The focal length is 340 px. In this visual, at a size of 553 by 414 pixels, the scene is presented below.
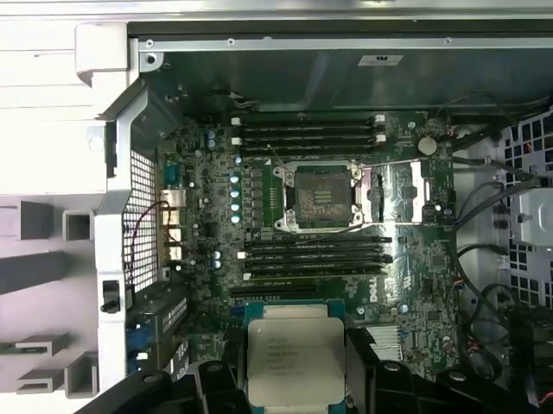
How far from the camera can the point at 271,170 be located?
1.186ft

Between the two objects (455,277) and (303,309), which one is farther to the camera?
(455,277)

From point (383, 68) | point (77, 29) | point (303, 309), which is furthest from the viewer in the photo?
point (383, 68)

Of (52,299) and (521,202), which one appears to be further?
(52,299)

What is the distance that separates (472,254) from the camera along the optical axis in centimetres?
38.0

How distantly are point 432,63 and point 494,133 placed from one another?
17.8cm

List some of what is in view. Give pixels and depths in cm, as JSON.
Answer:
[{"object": "cpu", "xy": [295, 359], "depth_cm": 14.5}, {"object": "open socket", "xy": [322, 197], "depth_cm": 36.1}]

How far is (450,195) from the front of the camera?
366 mm

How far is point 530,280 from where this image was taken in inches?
13.59

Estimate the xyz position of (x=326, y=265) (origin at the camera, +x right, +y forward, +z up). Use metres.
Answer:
(0.052, 0.358, -0.057)

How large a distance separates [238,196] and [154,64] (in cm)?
16.5

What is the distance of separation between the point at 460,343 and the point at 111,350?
0.340 meters

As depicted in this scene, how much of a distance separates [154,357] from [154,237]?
0.109 meters

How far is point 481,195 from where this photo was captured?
15.07 inches

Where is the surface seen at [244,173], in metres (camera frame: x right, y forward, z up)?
(-0.034, 0.360, 0.039)

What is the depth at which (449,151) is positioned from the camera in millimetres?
369

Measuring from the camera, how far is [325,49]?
21.5 centimetres

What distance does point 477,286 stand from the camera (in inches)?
14.95
